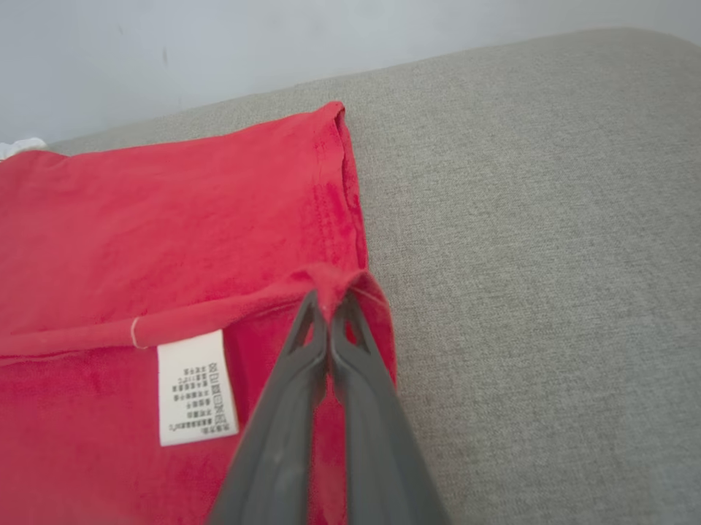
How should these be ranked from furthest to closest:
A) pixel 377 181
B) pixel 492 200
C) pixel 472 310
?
pixel 377 181 > pixel 492 200 > pixel 472 310

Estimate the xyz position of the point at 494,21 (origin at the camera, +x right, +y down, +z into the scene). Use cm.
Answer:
(16.4, -27.4, 42.4)

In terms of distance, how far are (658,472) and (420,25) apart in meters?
0.46

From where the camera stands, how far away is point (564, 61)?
27.4 cm

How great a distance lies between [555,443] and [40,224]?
30.4 centimetres

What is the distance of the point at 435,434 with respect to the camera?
0.12 metres

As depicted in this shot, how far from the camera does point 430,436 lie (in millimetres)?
123

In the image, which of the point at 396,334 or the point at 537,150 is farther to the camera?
the point at 537,150

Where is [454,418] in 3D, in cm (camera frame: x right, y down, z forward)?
(3.8, 5.6, 12.6)

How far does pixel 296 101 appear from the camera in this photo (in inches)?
11.23

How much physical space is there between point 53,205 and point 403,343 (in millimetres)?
248

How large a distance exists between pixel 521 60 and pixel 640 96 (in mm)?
88

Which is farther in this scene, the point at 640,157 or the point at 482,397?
the point at 640,157

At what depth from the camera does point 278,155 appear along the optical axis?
0.23m

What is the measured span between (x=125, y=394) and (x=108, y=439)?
0.02 metres

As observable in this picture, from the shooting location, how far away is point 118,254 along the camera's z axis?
195 mm

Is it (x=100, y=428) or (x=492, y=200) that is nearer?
(x=100, y=428)

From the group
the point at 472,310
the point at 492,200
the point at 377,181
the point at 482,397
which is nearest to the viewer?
the point at 482,397

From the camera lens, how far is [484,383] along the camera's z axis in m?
0.13

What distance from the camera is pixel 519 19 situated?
42.2cm

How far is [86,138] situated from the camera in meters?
0.32

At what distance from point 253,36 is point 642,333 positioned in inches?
17.82

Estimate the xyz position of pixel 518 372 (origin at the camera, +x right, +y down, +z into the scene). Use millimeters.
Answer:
(63, 42, 132)
